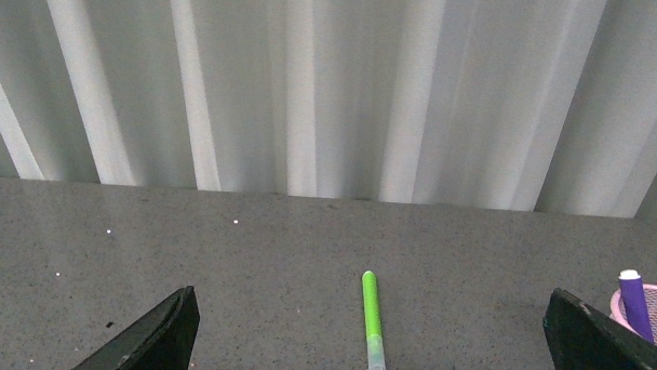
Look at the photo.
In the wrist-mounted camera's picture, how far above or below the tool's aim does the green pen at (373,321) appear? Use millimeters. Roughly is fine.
down: 250

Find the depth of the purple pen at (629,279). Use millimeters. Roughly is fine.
348

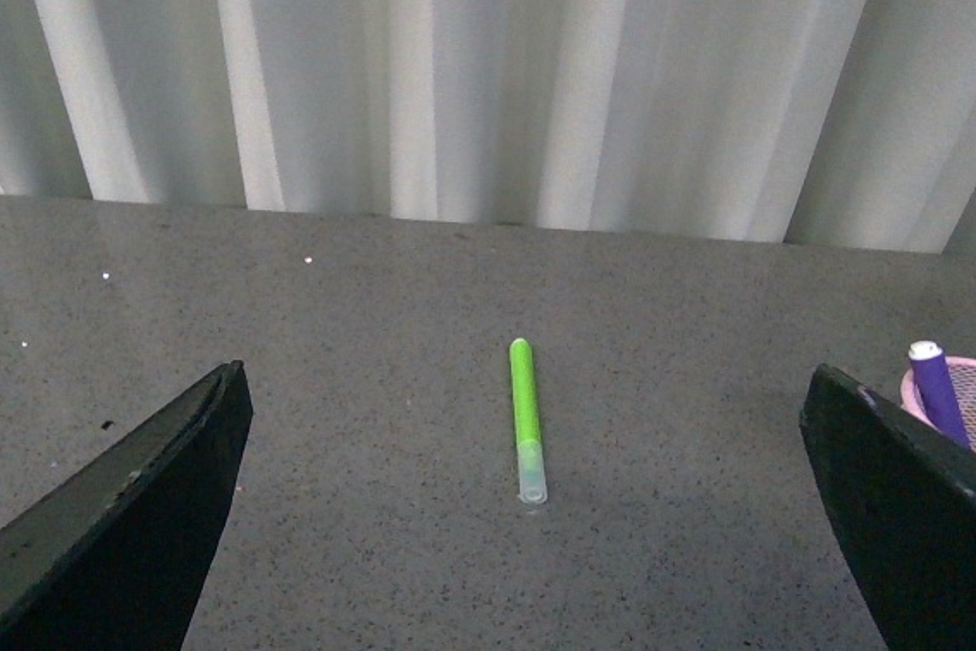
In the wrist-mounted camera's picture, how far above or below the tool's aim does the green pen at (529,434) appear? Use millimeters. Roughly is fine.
down: 251

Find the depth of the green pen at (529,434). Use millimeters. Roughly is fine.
435

